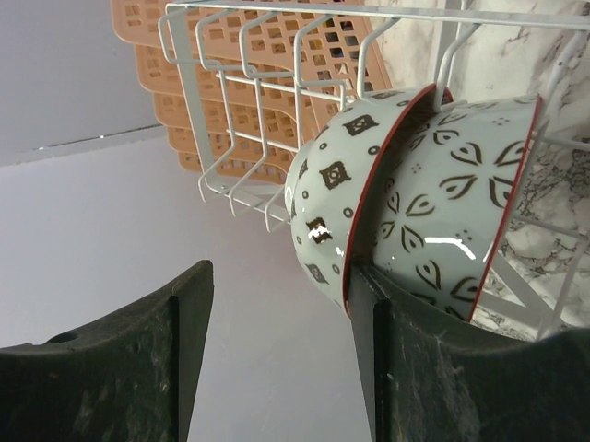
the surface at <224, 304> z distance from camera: 61.8 centimeters
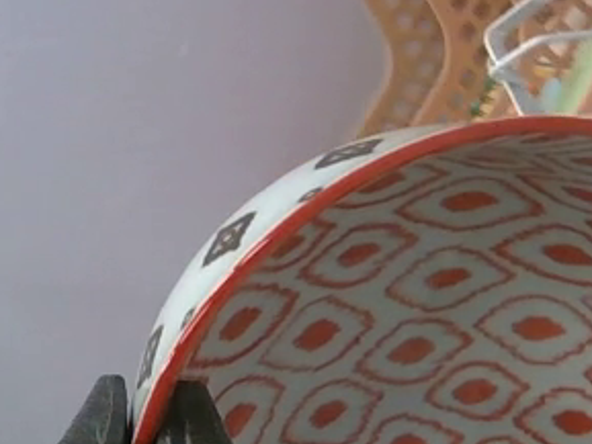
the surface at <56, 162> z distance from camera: 60.0 centimeters
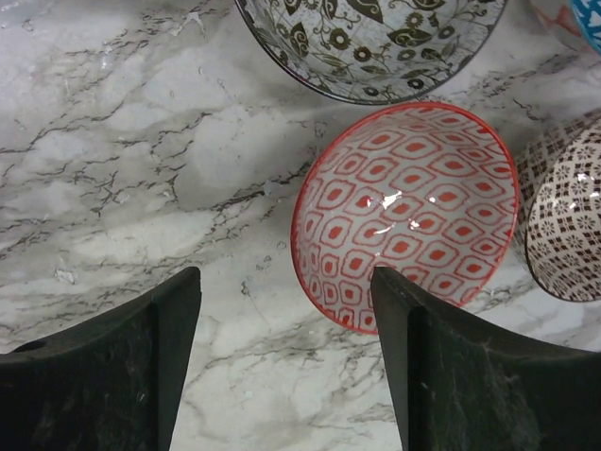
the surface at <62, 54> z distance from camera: 16.9 centimeters
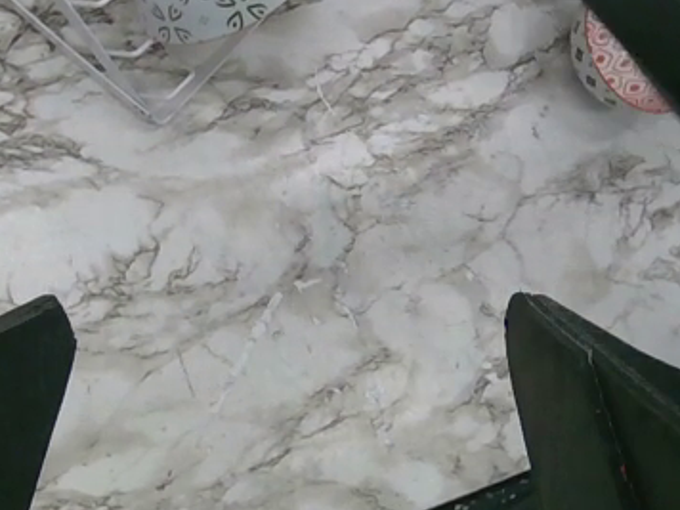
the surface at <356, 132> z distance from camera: 54.2 centimeters
